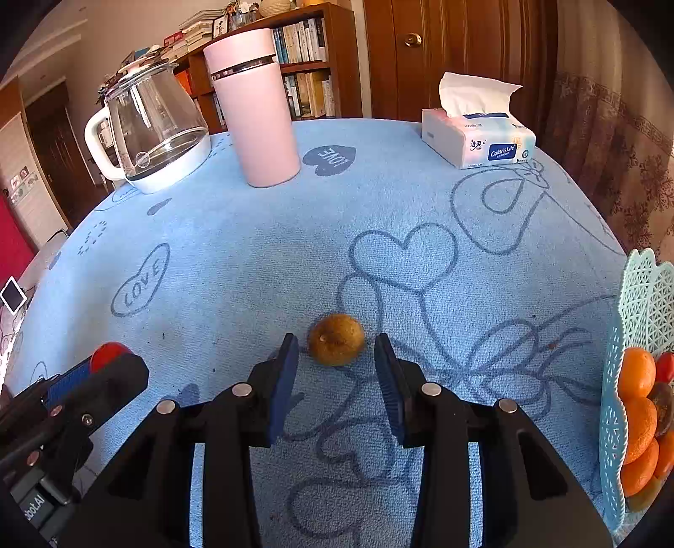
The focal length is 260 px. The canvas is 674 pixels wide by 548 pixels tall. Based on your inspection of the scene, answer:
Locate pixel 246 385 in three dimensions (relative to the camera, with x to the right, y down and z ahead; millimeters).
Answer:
(-30, 37, 79)

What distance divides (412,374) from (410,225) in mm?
125

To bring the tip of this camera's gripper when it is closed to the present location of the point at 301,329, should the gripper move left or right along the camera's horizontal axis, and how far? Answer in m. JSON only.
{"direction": "left", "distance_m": 0.020}

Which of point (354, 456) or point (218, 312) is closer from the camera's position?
point (354, 456)

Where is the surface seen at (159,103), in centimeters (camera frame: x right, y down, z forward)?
(-24.3, -23.9, 23.6)

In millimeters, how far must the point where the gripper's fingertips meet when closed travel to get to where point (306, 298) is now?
40

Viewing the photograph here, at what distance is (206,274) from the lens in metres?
0.180

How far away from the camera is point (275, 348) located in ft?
0.456

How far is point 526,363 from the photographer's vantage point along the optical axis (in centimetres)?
11.1

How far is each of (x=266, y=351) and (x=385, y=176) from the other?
0.622 ft

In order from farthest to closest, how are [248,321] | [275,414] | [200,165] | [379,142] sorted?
[200,165]
[379,142]
[248,321]
[275,414]

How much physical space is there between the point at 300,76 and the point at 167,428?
3.928 feet

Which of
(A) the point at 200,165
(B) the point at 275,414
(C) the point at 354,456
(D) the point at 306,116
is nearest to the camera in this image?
(B) the point at 275,414

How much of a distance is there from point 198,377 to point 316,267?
10.3 centimetres

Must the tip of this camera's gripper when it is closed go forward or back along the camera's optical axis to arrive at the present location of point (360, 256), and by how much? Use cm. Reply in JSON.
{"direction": "forward", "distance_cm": 4.3}

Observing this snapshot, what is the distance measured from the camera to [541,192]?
20.4 centimetres

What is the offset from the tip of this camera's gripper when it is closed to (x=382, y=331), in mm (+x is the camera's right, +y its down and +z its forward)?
(25, -6, 9)

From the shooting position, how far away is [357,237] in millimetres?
183

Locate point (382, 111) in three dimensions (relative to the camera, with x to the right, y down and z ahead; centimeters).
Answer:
(22.2, -76.4, 101.6)

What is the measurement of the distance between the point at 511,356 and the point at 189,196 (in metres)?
0.337

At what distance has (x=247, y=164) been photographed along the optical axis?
9.26 inches

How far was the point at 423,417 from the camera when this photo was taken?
6.7 centimetres

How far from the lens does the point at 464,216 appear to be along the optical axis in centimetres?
18.7

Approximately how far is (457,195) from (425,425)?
201 millimetres

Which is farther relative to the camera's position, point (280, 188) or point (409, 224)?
point (280, 188)

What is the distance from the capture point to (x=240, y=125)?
0.656 feet

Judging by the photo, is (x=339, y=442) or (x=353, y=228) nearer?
(x=339, y=442)
